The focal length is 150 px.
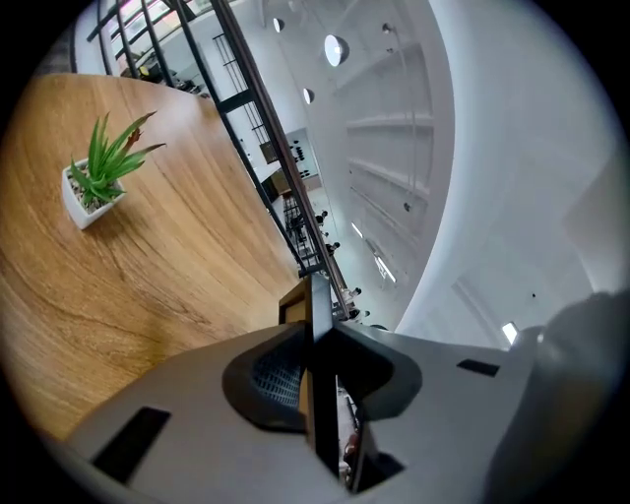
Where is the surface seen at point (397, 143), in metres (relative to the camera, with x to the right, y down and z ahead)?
(1.882, -2.474, 2.728)

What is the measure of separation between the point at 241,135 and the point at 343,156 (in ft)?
12.046

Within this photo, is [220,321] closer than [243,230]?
Yes

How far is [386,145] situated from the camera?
309.9 cm

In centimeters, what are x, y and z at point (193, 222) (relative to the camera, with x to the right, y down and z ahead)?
(-22.3, -5.0, 22.5)

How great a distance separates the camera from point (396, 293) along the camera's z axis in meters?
4.889

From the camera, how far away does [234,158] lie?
0.492 meters

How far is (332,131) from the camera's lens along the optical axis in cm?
439.1

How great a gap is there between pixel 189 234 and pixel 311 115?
592.4cm

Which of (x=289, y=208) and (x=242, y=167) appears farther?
(x=289, y=208)

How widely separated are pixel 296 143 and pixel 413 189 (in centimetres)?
477.7

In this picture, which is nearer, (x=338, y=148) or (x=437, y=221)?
(x=437, y=221)

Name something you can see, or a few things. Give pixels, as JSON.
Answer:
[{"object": "white pot", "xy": [82, 210]}]

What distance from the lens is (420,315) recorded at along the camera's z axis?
3394 mm

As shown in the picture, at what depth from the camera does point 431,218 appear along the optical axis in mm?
1299

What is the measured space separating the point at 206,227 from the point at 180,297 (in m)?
0.153

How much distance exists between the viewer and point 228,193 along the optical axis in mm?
389

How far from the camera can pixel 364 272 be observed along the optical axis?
5.537 m
